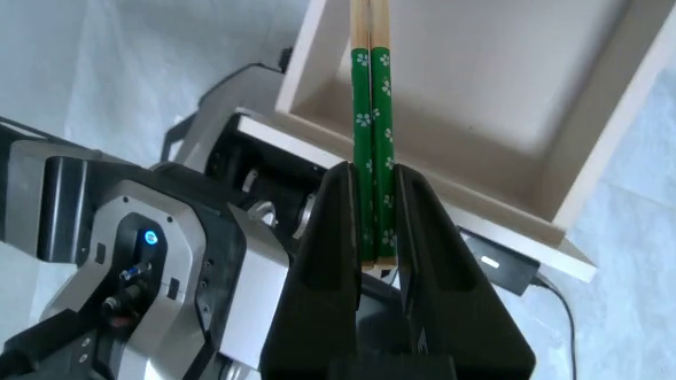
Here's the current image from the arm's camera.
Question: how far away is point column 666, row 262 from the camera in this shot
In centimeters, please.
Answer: About 75.6 centimeters from the camera.

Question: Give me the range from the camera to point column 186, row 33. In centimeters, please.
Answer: Somewhere near 100.4 centimeters.

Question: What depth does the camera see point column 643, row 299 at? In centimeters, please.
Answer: 78.2 centimeters from the camera.

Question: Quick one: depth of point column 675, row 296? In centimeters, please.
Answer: 76.0 centimeters from the camera.

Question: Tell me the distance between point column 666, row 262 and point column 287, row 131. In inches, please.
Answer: It's about 32.9 inches.

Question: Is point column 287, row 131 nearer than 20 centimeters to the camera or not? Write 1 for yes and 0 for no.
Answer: 0

